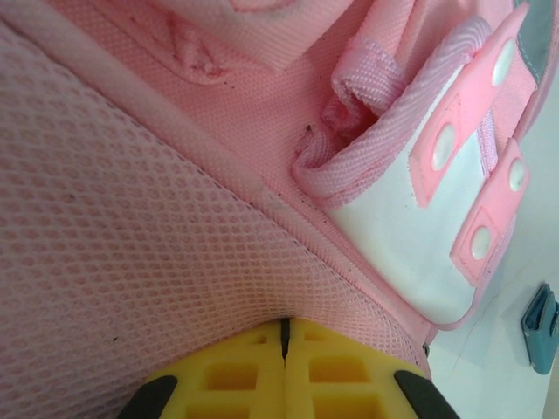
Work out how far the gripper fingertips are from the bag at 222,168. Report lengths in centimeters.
5.1 centimetres

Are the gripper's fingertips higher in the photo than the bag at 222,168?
no

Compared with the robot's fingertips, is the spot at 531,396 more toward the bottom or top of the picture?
bottom

